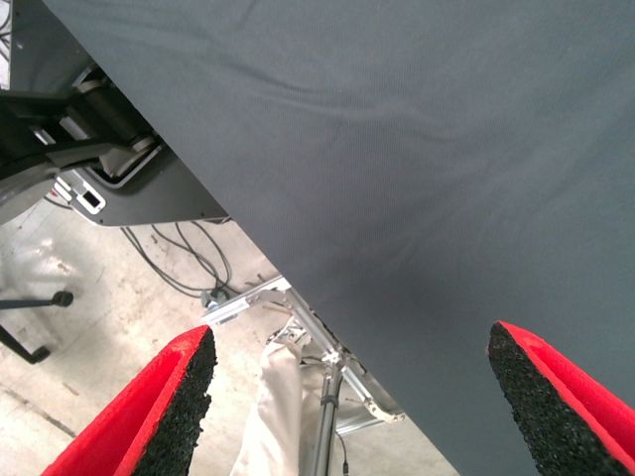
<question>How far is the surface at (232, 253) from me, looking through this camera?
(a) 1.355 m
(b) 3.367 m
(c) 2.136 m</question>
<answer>(a) 1.355 m</answer>
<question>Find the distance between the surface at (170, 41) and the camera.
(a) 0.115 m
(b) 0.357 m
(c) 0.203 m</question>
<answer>(c) 0.203 m</answer>
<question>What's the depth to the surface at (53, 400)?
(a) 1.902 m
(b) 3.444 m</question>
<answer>(a) 1.902 m</answer>
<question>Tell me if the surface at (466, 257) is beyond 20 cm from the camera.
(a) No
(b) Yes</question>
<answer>(b) Yes</answer>
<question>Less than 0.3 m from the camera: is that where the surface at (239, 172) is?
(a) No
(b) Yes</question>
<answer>(b) Yes</answer>
